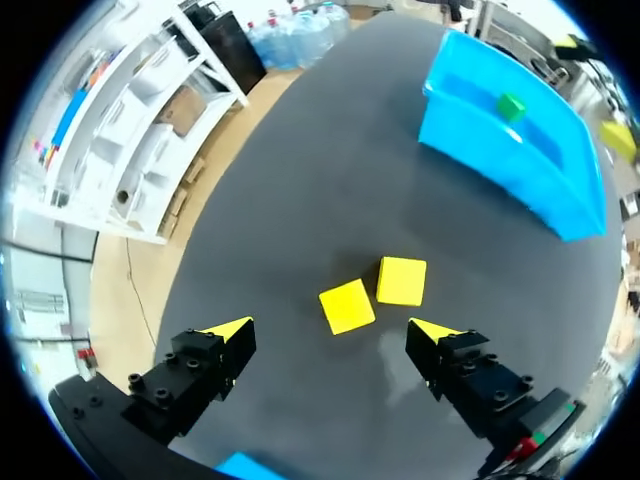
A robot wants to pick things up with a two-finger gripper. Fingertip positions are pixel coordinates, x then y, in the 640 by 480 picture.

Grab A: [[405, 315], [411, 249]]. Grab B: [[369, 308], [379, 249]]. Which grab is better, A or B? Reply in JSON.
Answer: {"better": "A", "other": "blocked"}

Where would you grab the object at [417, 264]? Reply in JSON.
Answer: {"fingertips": [[396, 311], [403, 251]]}

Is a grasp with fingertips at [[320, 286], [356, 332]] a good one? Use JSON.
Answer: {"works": true}

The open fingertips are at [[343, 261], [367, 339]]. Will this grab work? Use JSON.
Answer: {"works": true}

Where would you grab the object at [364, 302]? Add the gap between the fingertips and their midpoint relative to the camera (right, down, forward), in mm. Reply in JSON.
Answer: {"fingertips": [[333, 258], [364, 346]], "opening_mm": 75, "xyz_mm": [15, 46, 158]}

